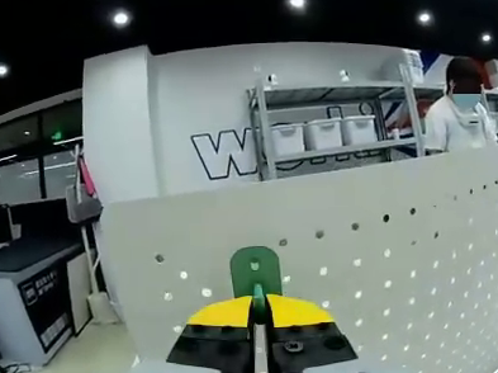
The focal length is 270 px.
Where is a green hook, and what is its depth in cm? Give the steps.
Location: (255, 270)
Edge pixels: (233, 288), (280, 281)
Size in pixels = sqrt((280 - 233)^2 + (288 - 281)^2) = 48 px
Actual size: about 2.4 cm
Distance = focal length * actual size / size in pixels = 270 * 2.4 / 48 = 13.5 cm
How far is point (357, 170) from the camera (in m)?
0.170
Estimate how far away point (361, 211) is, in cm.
16.9
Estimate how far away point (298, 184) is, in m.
0.165
